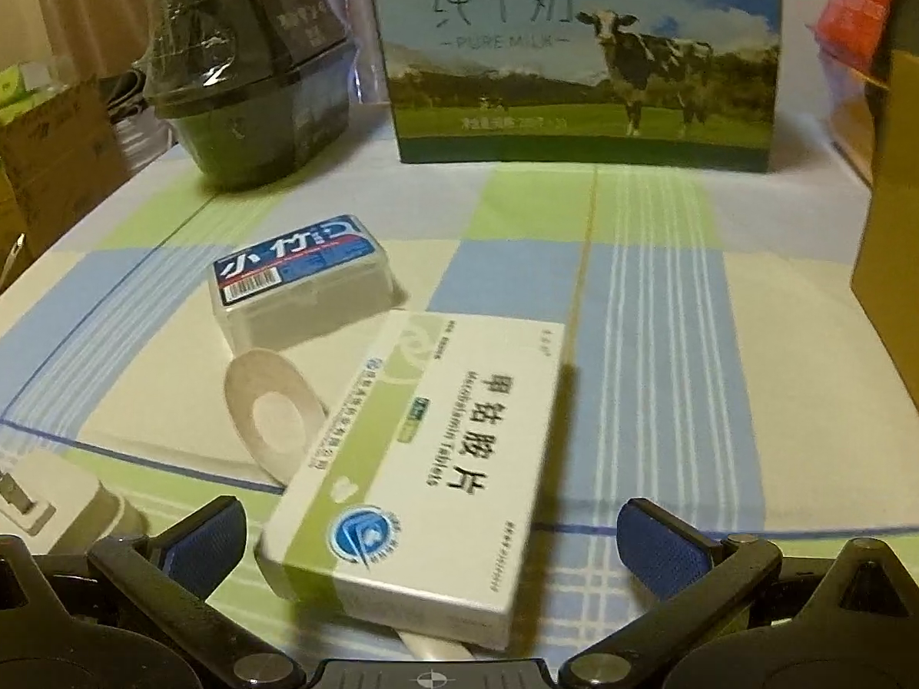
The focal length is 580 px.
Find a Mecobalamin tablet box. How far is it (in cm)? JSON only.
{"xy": [400, 525], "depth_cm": 15.2}
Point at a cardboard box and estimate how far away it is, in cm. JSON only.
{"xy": [549, 22], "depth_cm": 31.9}
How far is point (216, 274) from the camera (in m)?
0.270
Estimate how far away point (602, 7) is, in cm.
30.4
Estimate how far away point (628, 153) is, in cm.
36.9
